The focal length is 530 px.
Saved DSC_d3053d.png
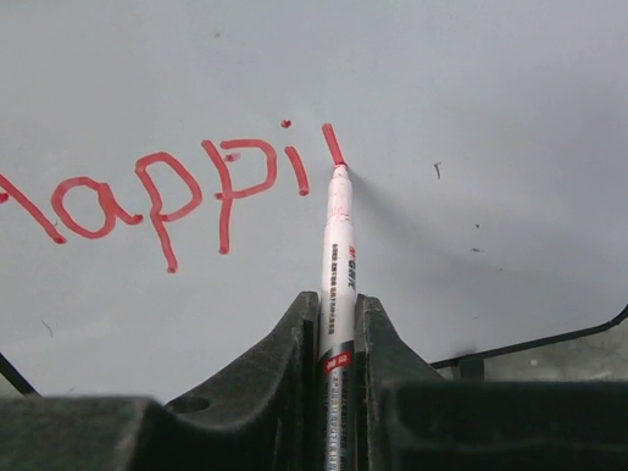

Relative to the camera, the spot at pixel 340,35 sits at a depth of 15.8 centimetres.
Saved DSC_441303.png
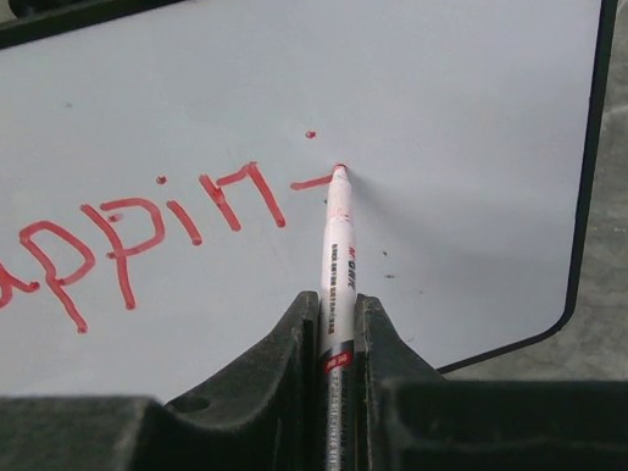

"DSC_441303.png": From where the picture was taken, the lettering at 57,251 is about 19.1 centimetres away.
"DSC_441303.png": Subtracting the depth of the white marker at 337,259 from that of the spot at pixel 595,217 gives 15.9 centimetres.
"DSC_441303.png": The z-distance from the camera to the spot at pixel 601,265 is 30.7 centimetres.
